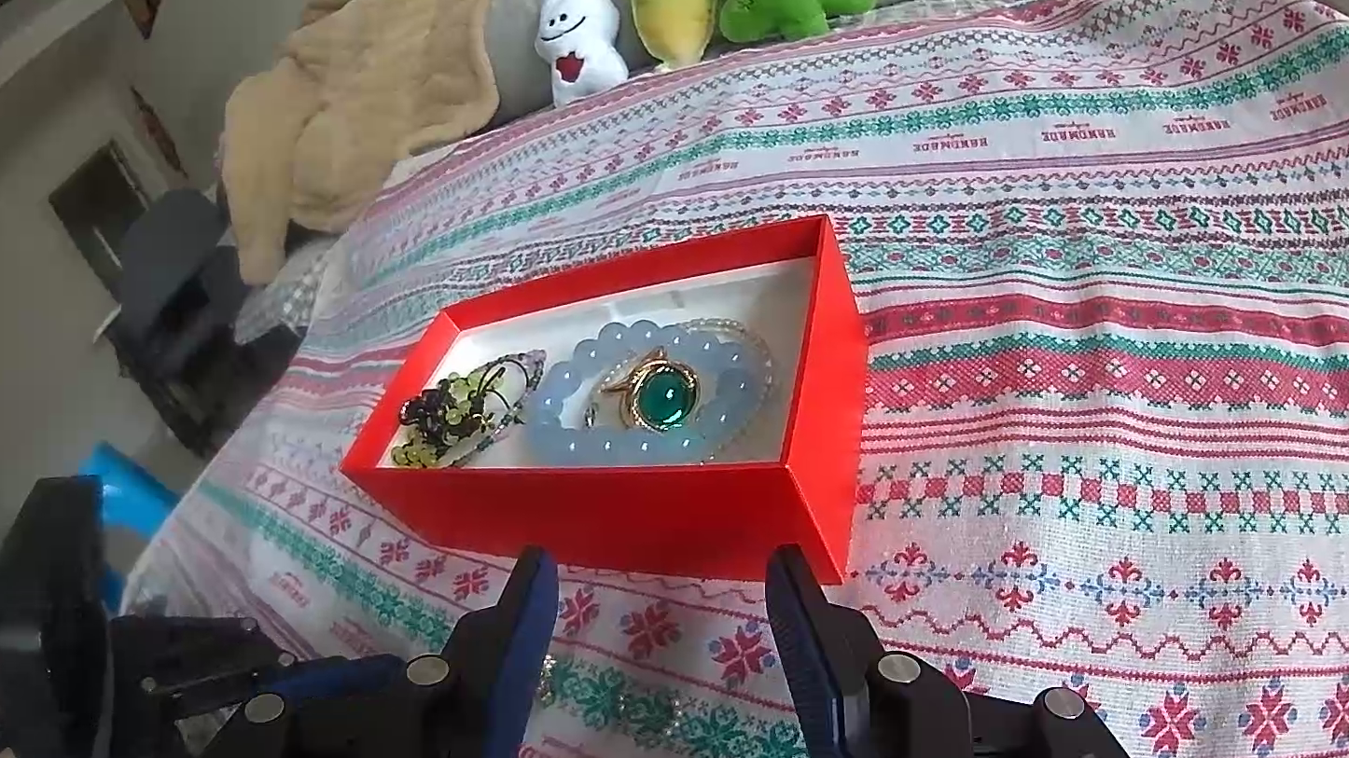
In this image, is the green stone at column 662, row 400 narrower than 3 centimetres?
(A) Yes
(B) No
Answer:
(A) Yes
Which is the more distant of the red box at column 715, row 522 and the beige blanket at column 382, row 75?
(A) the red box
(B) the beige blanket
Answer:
(B) the beige blanket
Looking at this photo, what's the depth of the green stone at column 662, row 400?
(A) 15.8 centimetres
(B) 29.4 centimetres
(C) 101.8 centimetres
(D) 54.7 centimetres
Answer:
(A) 15.8 centimetres
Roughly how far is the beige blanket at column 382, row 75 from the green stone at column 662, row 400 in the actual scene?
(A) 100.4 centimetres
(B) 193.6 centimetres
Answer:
(A) 100.4 centimetres
